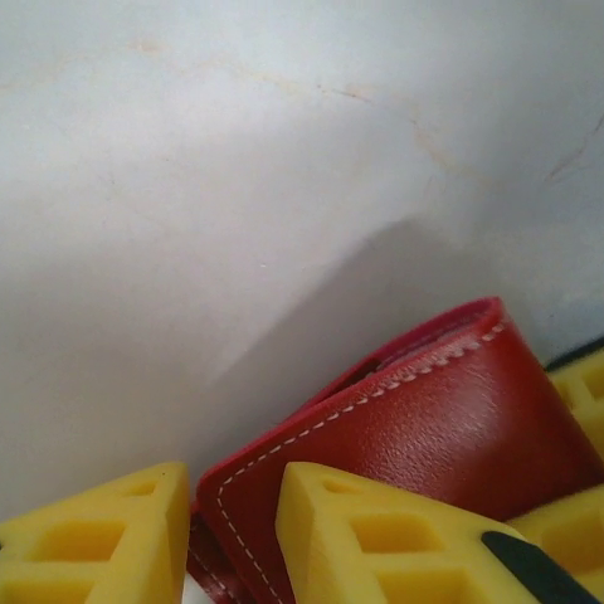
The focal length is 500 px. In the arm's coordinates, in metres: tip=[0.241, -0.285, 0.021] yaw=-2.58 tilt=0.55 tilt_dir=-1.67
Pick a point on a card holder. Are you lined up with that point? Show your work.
Card holder: pixel (432, 415)
Spot straight below the gripper: (239, 485)
Offset right in the image: about 0.028 m
Offset up in the image: about 0.015 m
Image right, in the arm's axes = (cos(yaw), sin(yaw)) = (cos(-2.58), sin(-2.58)) = (-0.846, -0.533)
Image up, in the arm's axes = (-sin(yaw), cos(yaw)) = (0.533, -0.846)
Move = offset right * image right + offset up * image up = 0.028 * (-0.846, -0.533) + 0.015 * (0.533, -0.846) = (-0.016, -0.028) m
Goal = tip + move = (0.241, -0.285) + (-0.016, -0.028) = (0.225, -0.313) m
Length of the move = sqrt((-0.016)^2 + (-0.028)^2) = 0.032 m
Lined up (within 0.02 m)? 0.032 >= 0.02, so no
